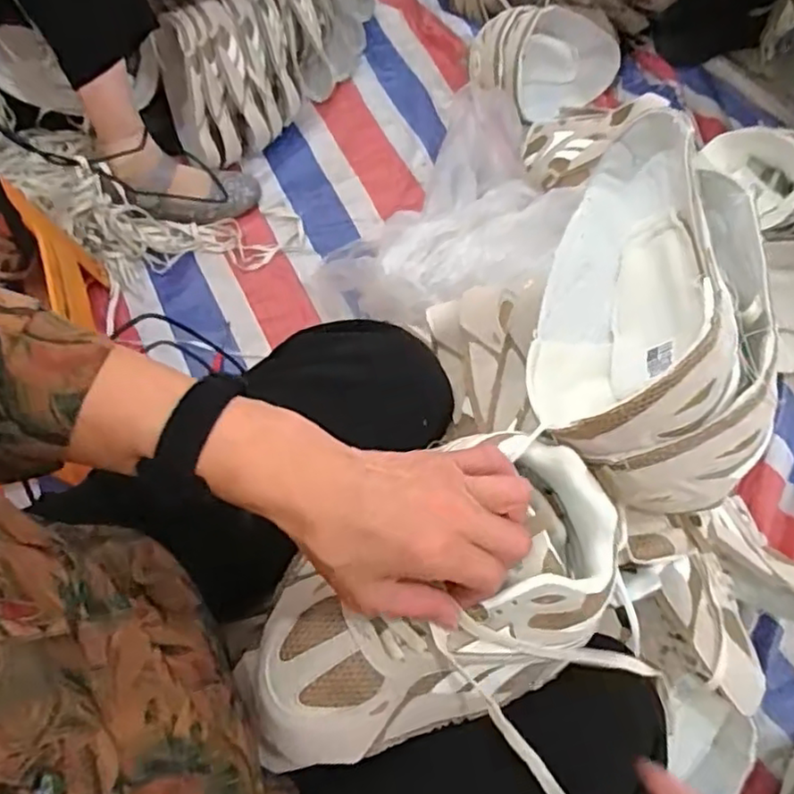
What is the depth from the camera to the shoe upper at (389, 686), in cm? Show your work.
Opposite edges: (248, 705), (619, 521)
Actual size parallel to the image plane: about 25.6 cm
Apparent size = sqrt((619 - 248)^2 + (705 - 521)^2) = 414 px
Focal length: about 640 px
Distance = focal length * actual size / apparent size = 640 * 25.6 / 414 = 39.6 cm
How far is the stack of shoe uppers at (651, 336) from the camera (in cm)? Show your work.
Opposite edges: (649, 111), (664, 514)
Actual size parallel to the image plane: about 27.0 cm
Apparent size = sqrt((664 - 649)^2 + (514 - 111)^2) = 403 px
Distance = focal length * actual size / apparent size = 640 * 27.0 / 403 = 42.9 cm
